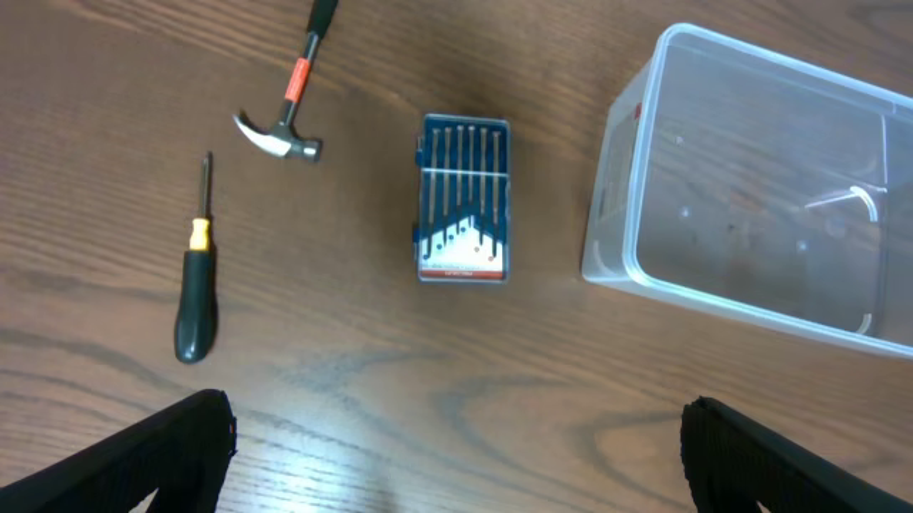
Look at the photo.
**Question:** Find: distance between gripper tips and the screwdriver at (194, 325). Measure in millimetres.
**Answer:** 280

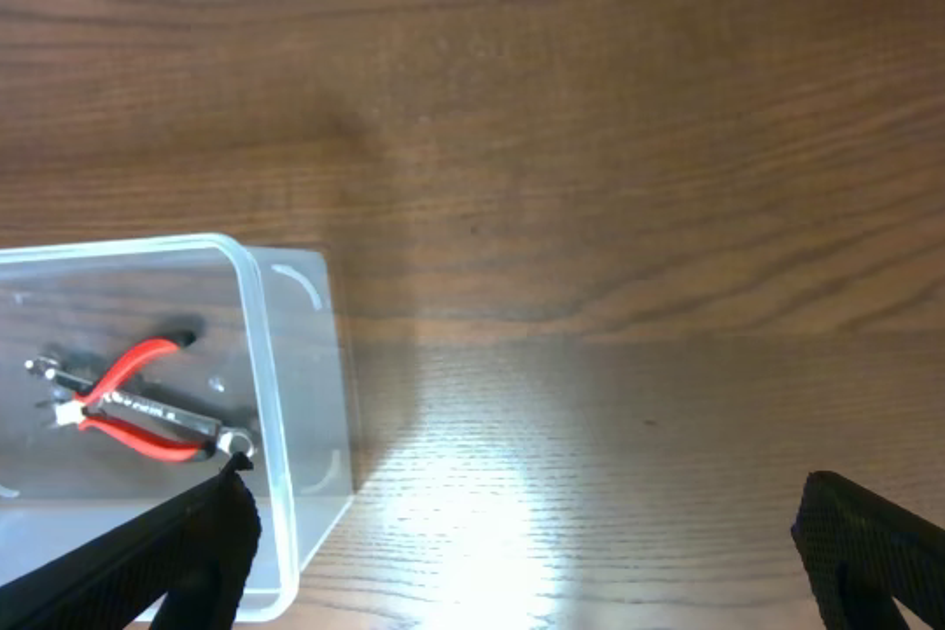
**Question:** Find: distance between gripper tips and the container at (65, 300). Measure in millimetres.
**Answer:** 406

